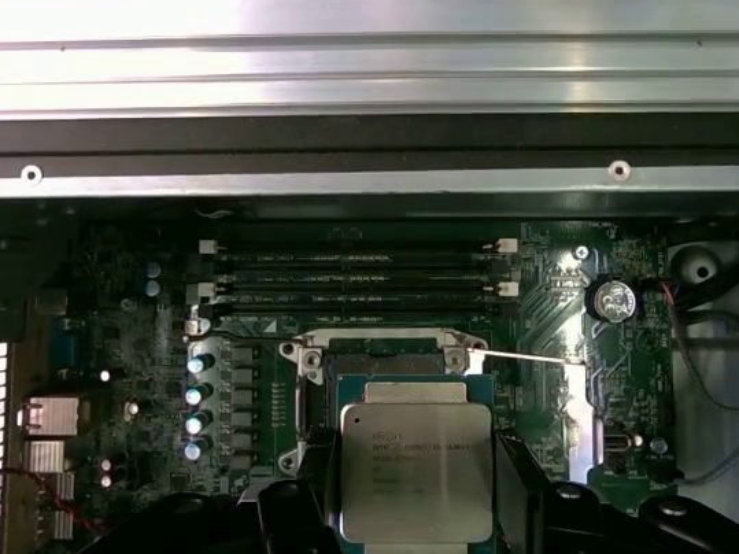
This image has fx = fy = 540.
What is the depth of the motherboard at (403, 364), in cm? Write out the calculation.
Actual span ≈ 30.4 cm
Edges: (53, 374), (671, 358)
Span in pixels = √((671 − 53)² + (374 − 358)²) = 618 px
Depth = focal length × actual span / span in pixels = 540 × 30.4 / 618 = 26.6 cm
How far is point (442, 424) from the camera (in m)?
0.149
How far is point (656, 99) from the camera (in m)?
0.299
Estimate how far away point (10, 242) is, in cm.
19.9
